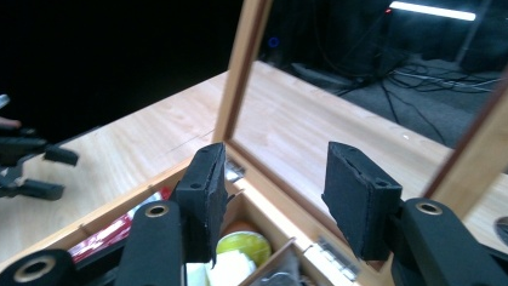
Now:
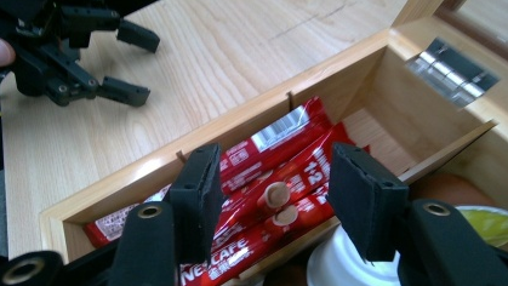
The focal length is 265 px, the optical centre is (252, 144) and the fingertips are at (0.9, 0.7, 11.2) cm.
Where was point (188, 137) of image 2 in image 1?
[91, 214]
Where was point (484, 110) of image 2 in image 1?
[242, 184]
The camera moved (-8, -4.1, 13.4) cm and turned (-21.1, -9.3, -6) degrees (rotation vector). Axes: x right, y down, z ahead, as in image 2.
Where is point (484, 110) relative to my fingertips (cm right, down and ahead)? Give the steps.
In image 1: (242, 184)
Lens distortion: small
With the camera's turn undone = (242, 184) rotated by (21.1, 9.3, 6) degrees = (287, 86)
Shift in x = 287 - 484 = -197 px
Pixels from centre = 287 - 252 = 35 px
Depth = (focal length * move right - pixels from centre * move ahead) / shift = (265 * (-8) - 35 * 13.4) / (-197) = (-2120 - 469) / (-197) = -2589 / (-197) = 13.1 cm
Right of the camera = (x - centre x) * depth / focal length = (484 - 252) * 13.1 / 265 = 11.5 cm
Down from the camera = (y - centre y) * depth / focal length = (110 - 144) * 13.1 / 265 = -1.7 cm
Offset = (right, down, depth) - fingertips = (11.5, -1.7, 13.1) - (0.9, 0.7, 11.2) = (10.6, -2.4, 1.9) cm
If I closed now, would that point be between the fingertips? no
